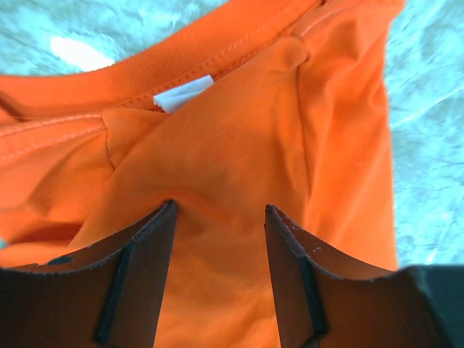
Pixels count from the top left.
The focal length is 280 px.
### how far sideways is the orange cloth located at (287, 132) from the tool tip
A) left: 3.6 centimeters B) right: 3.6 centimeters
B)

### To center the gripper on the white label, go left or right?
A) left B) right
A)

### In the direction the fingers point, how far is the orange cloth ahead of the jaws?
A) 6.6 centimeters B) 3.5 centimeters C) 1.8 centimeters D) 1.0 centimeters
B)

